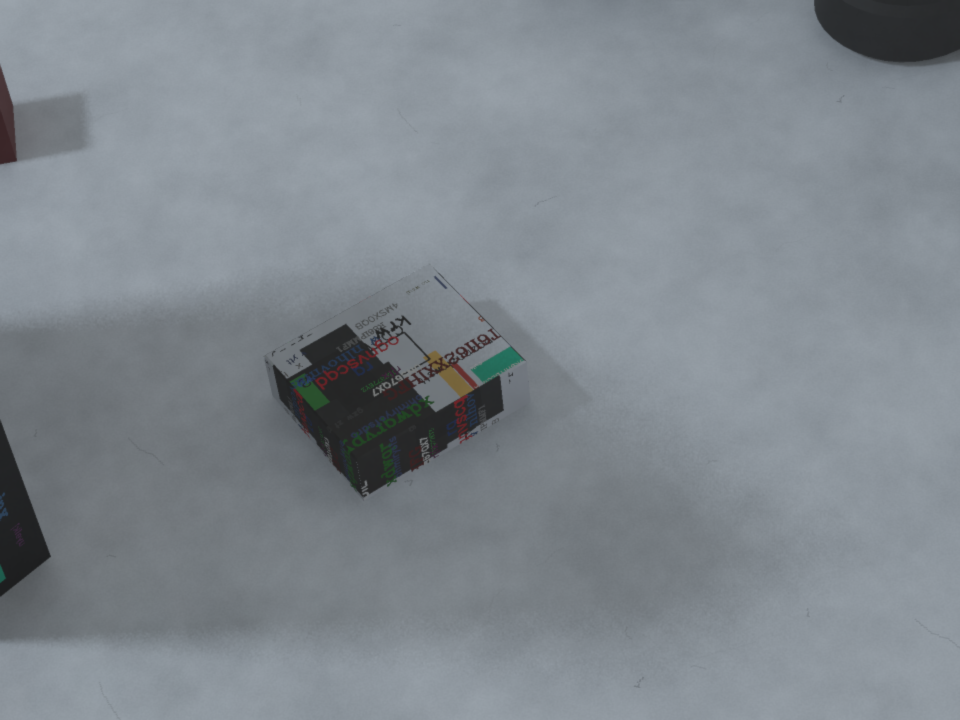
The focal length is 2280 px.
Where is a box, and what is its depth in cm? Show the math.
Position in the image: (397, 380)
Endpoints: (305, 433), (489, 324)
Size in pixels = sqrt((489 - 305)^2 + (433 - 324)^2) = 214 px
Real size: about 9.0 cm
Depth = focal length * real size / size in pixels = 2280 * 9.0 / 214 = 95.9 cm
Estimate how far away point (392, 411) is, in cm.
93.3
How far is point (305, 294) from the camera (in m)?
1.018
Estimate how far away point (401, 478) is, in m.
0.944
